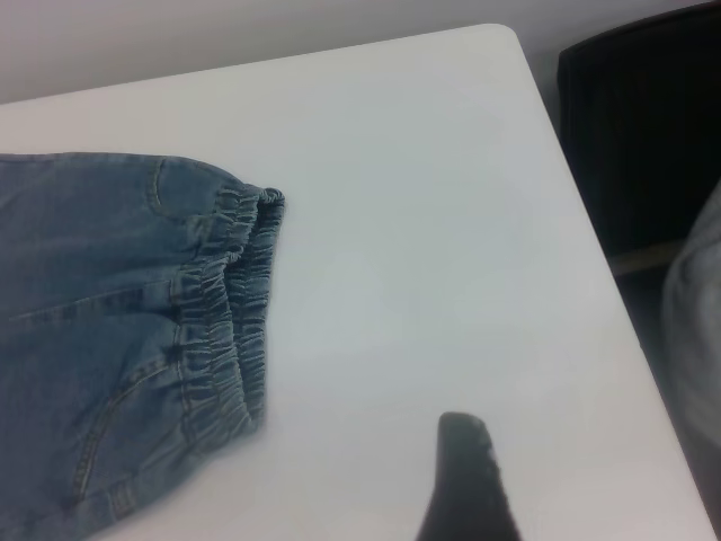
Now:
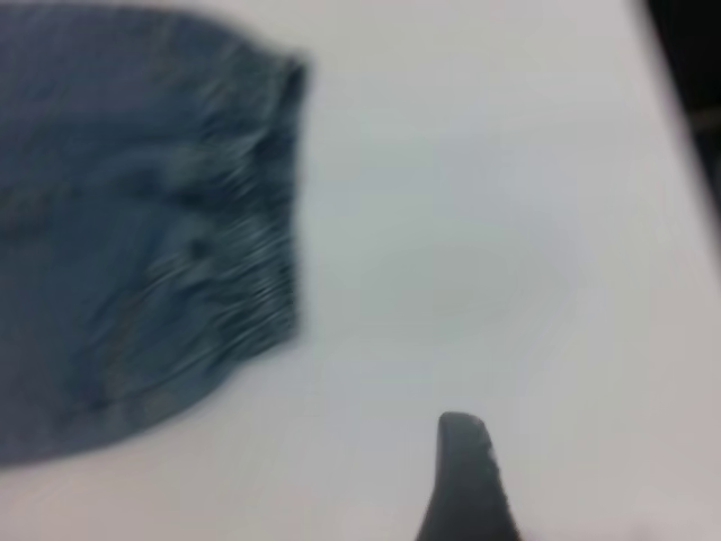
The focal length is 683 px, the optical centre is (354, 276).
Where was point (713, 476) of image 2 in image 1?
[656, 533]
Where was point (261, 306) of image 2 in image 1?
[229, 400]
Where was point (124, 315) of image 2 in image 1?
[101, 416]
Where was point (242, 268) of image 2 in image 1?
[213, 368]
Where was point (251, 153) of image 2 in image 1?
[224, 272]
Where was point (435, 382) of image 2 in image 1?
[391, 461]
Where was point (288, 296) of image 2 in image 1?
[255, 391]
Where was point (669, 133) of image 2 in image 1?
[584, 238]
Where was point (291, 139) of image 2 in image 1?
[259, 258]
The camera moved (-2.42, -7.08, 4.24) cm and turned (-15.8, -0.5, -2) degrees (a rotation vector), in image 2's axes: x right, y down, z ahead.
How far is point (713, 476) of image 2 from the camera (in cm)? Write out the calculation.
Match in image 1: (656, 533)
Lens distortion: small
Corrected for the turn = (656, 533) rotated by (15.8, 0.5, 2) degrees = (638, 344)
Shift in y = 344 - 476 = -132 px
Pixels from centre = 344 - 276 = 68 px
Depth = (focal length * move down - pixels from centre * move ahead) / shift = (683 * (-7.08) - 68 * 4.24) / (-132) = (-4835.64 - 288.32) / (-132) = -5123.96 / (-132) = 38.8 cm
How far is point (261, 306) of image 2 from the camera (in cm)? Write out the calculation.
Match in image 1: (229, 400)
Lens distortion: small
Corrected for the turn = (229, 400) rotated by (15.8, 0.5, 2) degrees = (236, 206)
Shift in y = 206 - 306 = -100 px
Pixels from centre = 206 - 276 = -70 px
Depth = (focal length * move down - pixels from centre * move ahead) / shift = (683 * (-7.08) - (-70) * 4.24) / (-100) = (-4835.64 - (-296.8)) / (-100) = -4538.84 / (-100) = 45.4 cm
